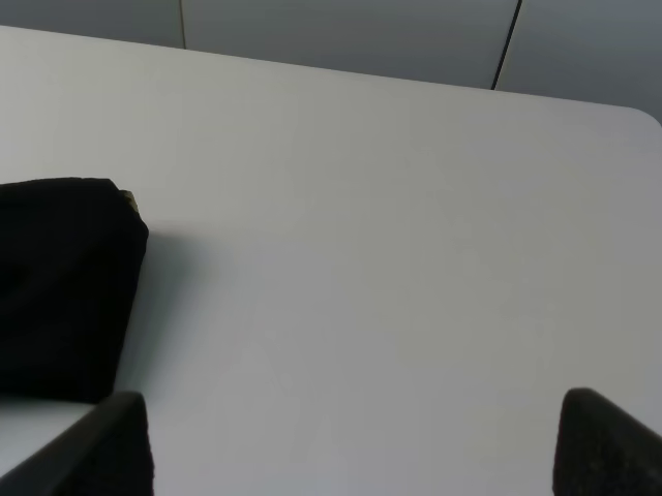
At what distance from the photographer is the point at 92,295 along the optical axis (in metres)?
0.384

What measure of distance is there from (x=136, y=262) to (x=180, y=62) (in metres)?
0.286

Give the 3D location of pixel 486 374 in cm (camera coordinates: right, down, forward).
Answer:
(10.4, 8.5, 43.1)

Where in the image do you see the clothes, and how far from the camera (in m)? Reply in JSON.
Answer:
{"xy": [62, 290], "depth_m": 0.372}

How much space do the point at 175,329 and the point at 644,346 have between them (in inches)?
13.19

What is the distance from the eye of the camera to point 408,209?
529 millimetres

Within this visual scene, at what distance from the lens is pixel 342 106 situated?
2.007 feet

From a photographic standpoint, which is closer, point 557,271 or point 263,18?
point 557,271

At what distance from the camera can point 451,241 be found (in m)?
0.510

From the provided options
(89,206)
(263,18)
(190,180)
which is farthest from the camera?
(263,18)

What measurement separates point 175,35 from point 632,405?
0.584 metres

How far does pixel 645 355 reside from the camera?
456mm

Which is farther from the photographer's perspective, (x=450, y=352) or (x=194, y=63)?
(x=194, y=63)

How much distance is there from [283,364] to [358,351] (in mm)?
52

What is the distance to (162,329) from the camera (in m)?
0.427

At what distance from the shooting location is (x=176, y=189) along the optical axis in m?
0.513

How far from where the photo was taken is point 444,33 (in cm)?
69.1

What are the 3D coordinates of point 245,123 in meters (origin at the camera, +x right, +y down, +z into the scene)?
(-0.080, -0.116, 0.578)
